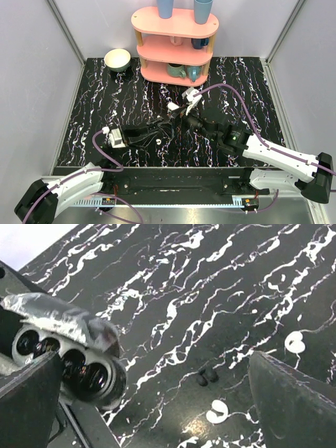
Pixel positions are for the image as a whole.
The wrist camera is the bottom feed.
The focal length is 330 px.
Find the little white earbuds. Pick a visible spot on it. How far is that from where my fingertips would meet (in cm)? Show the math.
Where the fingertips would meet: at (152, 359), depth ≈ 14.9 cm
Little white earbuds: at (295, 342), depth ≈ 42.1 cm
Forward = object depth - fingertip depth = 42.1 - 14.9 = 27.2 cm
Right of the fingertips ≈ 18.0 cm
Down from the fingertips ≈ 1.4 cm
Total distance = √(forward² + right² + down²) = √(27.2² + 18.0² + 1.4²) = 32.6 cm
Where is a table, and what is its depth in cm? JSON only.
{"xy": [220, 237], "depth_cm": 55.1}
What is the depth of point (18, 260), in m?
0.697
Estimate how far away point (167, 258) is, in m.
0.562
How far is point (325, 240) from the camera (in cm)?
48.6
